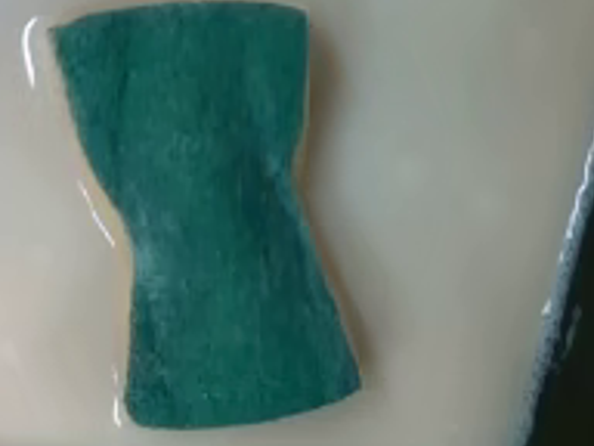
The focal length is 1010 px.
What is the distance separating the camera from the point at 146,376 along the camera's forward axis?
246 millimetres

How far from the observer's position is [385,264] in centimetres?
25.2

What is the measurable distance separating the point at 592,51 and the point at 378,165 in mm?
63

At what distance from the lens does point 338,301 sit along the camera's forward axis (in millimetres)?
251

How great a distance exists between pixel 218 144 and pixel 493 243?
0.236ft

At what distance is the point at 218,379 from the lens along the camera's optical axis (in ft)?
0.806

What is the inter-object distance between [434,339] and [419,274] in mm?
17

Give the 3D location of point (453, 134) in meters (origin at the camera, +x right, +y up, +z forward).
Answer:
(0.039, 0.022, 0.251)

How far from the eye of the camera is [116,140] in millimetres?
243

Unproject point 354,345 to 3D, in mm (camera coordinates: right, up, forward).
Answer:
(15, -30, 252)

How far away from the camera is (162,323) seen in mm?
245

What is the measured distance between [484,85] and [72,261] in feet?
0.348

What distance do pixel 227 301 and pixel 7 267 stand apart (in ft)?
0.158

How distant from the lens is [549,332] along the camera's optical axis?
0.254m

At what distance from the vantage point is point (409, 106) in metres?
0.250

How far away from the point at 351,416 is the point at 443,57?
0.092 m

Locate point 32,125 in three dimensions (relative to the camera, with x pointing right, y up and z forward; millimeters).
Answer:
(-57, 21, 241)

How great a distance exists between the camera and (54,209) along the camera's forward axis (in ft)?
0.796
